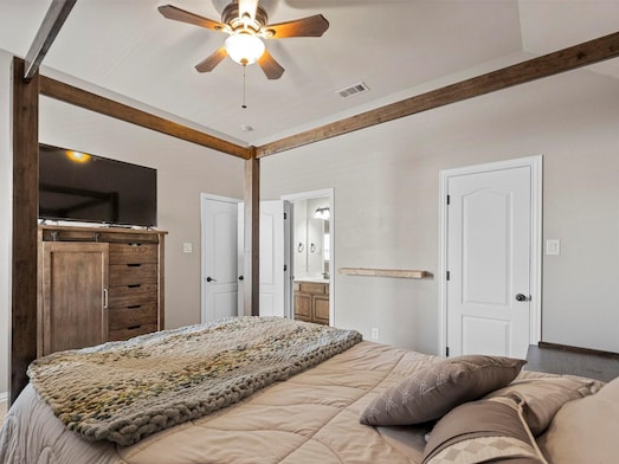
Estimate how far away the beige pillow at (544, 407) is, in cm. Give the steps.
Endpoints: (534, 435), (604, 383)
True size: about 25.1 cm
Size in pixels = sqrt((604 - 534)^2 + (435 - 383)^2) = 87 px
Focal length: about 340 px
Distance = focal length * true size / size in pixels = 340 * 25.1 / 87 = 98.1 cm
